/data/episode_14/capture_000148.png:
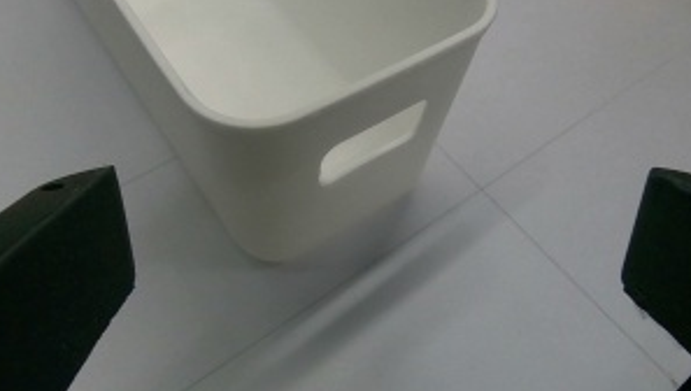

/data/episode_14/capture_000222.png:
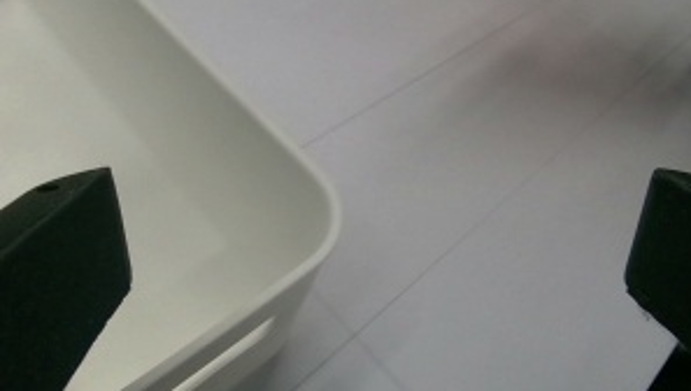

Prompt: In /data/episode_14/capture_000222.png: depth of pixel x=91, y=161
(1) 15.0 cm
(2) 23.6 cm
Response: (2)

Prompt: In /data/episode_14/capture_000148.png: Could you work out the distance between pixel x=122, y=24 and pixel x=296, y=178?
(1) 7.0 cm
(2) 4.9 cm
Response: (1)

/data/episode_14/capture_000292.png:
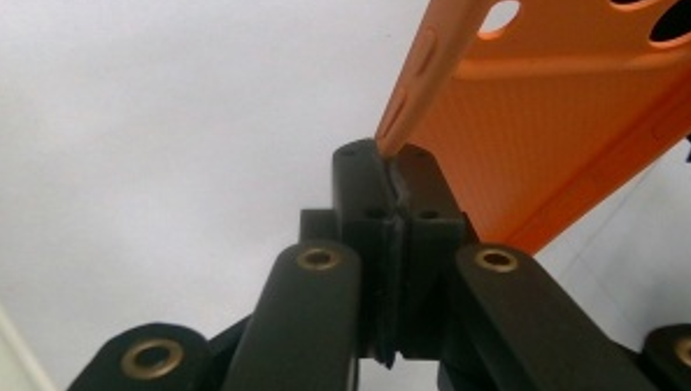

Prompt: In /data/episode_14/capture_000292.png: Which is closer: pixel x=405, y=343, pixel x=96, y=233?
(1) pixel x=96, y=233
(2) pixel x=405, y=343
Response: (2)

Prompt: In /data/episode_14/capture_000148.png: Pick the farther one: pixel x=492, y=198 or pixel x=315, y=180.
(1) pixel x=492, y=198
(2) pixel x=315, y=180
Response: (1)

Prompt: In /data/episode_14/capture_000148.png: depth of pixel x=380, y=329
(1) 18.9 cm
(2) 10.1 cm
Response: (1)

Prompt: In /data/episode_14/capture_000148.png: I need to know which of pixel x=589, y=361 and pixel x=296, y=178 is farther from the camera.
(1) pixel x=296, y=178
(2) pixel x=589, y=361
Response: (2)

